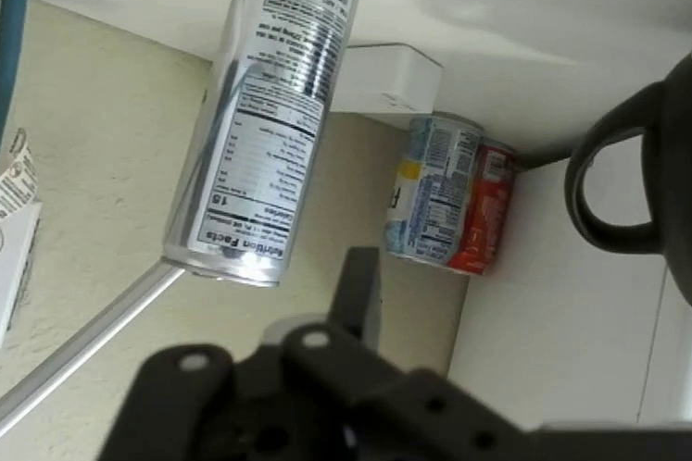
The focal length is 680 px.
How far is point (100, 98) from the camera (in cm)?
53.6
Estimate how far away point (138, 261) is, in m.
0.55
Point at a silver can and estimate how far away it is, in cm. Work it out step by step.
Position in the image: (290, 18)
Opposite edges: (206, 94), (322, 125)
Span in the image = √((322 − 206)² + (125 − 94)²) = 120 px
Actual span ≈ 5.1 cm
Distance = focal length × actual span ÷ span in the image = 680 × 5.1 ÷ 120 = 28.9 cm
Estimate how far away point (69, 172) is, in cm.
52.6
